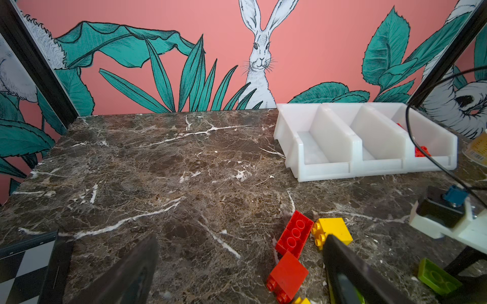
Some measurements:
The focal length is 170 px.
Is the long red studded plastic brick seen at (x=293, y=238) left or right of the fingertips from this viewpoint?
right
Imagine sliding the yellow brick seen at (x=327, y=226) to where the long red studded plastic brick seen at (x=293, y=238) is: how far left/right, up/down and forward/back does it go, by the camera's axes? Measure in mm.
54 to the left, 10 down and 12 back
